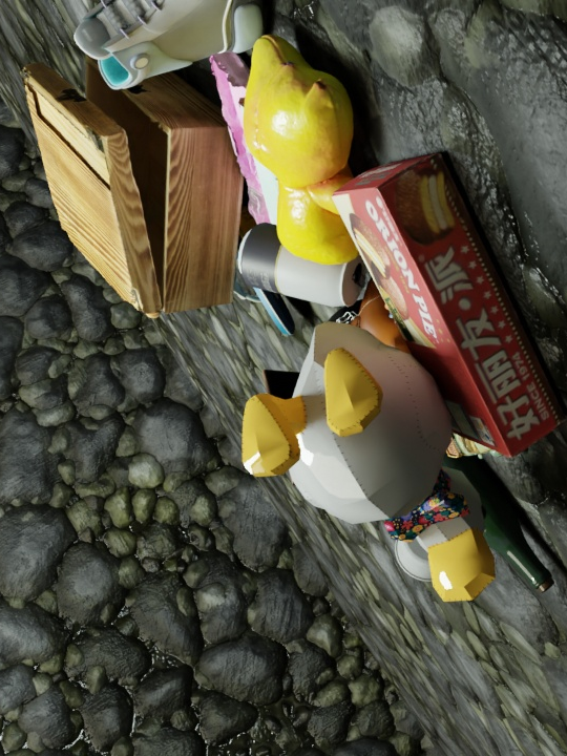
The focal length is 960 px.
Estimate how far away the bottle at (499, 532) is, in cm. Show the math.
Edges: (465, 456), (540, 591)
Physical size ≈ 15.9 cm
Size in pixels = √((540 − 465)² + (591 − 456)²) = 154 px
Depth = focal length × physical size ÷ size in pixels = 960 × 15.9 ÷ 154 = 99.1 cm
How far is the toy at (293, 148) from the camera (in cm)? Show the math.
Edges: (293, 46), (300, 258)
Physical size ≈ 18.4 cm
Size in pixels = √((300 − 293)² + (258 − 46)²) = 212 px
Depth = focal length × physical size ÷ size in pixels = 960 × 18.4 ÷ 212 = 83.3 cm
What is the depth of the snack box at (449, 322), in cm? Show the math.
Edges: (382, 165), (524, 451)
Physical size ≈ 25.4 cm
Size in pixels = √((524 − 382)² + (451 − 165)²) = 319 px
Depth = focal length × physical size ÷ size in pixels = 960 × 25.4 ÷ 319 = 76.4 cm
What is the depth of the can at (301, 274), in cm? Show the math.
Edges: (238, 246), (360, 293)
Physical size ≈ 12.6 cm
Size in pixels = √((360 − 238)² + (293 − 246)²) = 131 px
Depth = focal length × physical size ÷ size in pixels = 960 × 12.6 ÷ 131 = 92.3 cm
